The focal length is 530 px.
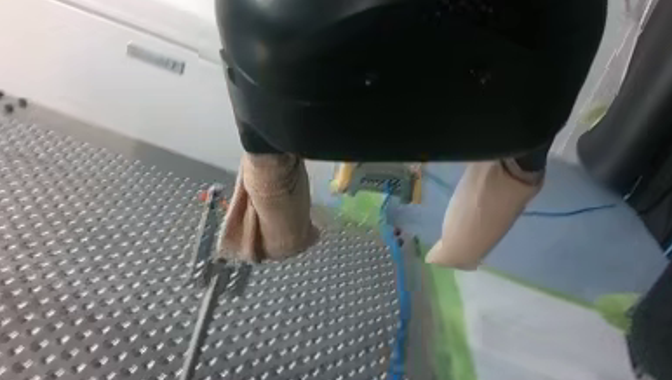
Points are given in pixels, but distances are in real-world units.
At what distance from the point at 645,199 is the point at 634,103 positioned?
7.93 inches

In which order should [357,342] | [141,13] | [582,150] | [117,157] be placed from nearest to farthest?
[357,342]
[117,157]
[141,13]
[582,150]

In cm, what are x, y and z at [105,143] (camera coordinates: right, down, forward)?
(-27.9, -5.5, 65.3)

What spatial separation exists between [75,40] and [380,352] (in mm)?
905

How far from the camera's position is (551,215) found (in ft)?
3.182

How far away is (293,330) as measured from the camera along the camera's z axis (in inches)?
18.08

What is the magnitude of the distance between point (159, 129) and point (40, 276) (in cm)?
62.5

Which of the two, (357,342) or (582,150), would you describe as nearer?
(357,342)

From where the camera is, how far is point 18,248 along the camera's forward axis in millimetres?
436

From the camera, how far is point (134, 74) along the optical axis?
107.2cm

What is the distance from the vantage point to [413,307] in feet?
1.841

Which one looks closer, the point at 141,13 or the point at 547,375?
the point at 547,375

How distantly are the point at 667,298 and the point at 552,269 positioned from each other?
0.179 m

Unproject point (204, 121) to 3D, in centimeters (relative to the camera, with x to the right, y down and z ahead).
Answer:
(-25.6, -13.4, 104.5)

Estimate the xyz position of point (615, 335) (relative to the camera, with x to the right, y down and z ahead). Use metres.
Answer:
(0.376, 0.196, 0.699)

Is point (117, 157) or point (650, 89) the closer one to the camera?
point (117, 157)

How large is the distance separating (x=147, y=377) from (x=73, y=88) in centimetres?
81.3

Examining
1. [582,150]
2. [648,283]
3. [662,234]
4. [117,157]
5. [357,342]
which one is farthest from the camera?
[582,150]

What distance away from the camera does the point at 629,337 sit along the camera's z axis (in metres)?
0.697

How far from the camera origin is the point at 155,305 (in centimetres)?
43.0

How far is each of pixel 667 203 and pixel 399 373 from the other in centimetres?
83.7

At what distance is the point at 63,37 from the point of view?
1.048m

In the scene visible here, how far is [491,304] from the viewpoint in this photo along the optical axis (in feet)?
2.091
